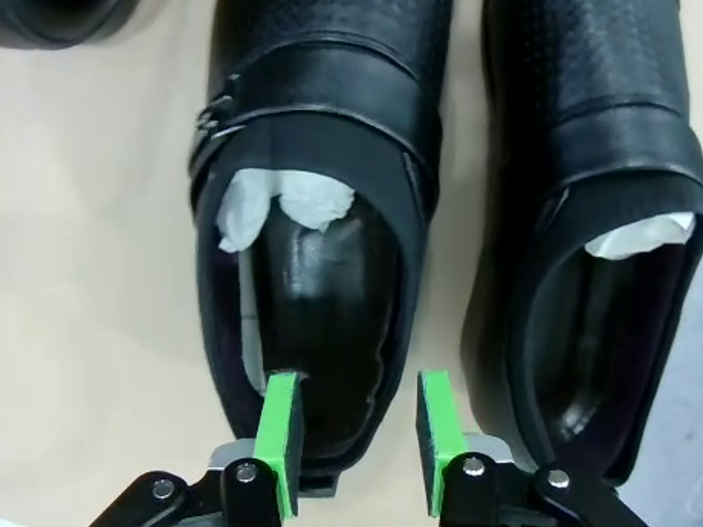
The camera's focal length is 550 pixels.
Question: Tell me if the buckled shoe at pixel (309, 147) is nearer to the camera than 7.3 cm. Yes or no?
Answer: No

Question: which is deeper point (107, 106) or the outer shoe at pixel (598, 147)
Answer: Point (107, 106)

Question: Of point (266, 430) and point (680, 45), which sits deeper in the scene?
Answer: Point (680, 45)

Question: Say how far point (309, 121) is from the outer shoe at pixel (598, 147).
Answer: About 8.6 cm

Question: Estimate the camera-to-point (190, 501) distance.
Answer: About 9.6 cm

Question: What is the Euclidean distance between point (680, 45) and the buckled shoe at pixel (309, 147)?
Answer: About 15.6 cm

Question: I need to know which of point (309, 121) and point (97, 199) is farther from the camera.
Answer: Point (97, 199)

